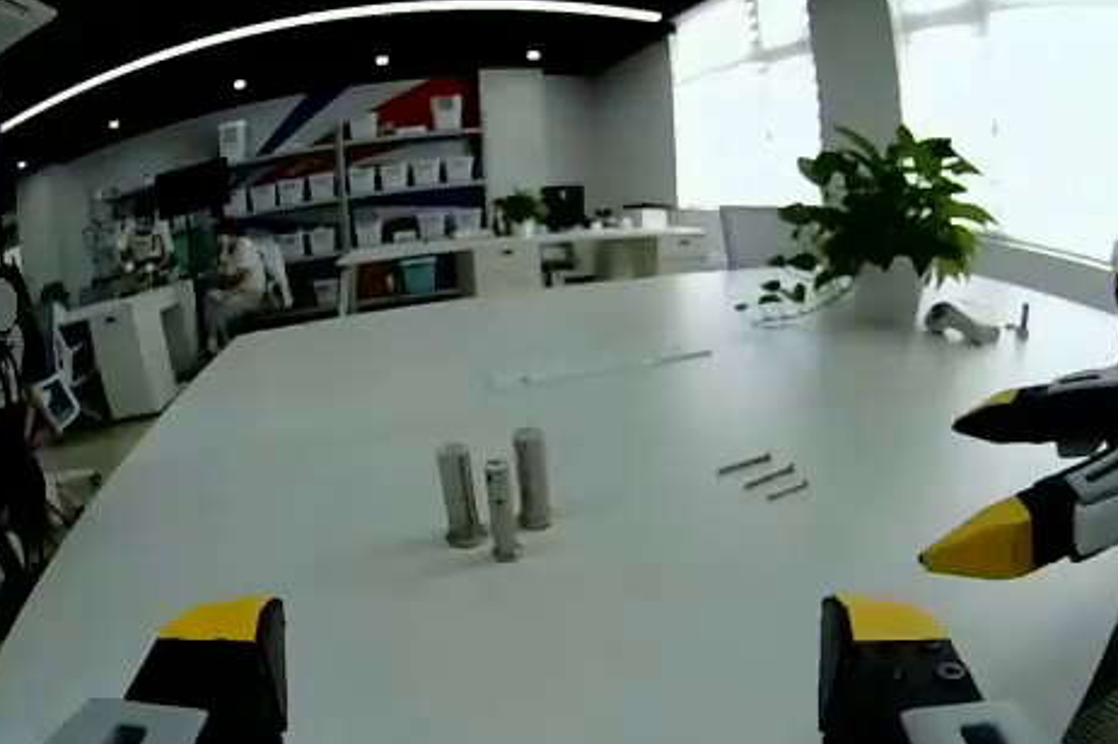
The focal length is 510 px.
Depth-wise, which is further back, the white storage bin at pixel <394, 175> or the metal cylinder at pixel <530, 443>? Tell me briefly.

The white storage bin is farther.

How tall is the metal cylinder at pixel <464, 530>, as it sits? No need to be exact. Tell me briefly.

It's 6 cm tall.

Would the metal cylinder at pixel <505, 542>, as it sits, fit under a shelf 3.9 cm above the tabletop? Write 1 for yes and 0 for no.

0

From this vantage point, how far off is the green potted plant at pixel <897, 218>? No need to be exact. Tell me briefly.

Roughly 67 cm from the viewpoint.

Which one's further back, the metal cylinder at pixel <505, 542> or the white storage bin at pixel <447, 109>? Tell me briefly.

The white storage bin is further.

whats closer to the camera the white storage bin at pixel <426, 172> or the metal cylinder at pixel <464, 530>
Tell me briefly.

The metal cylinder sits closer.

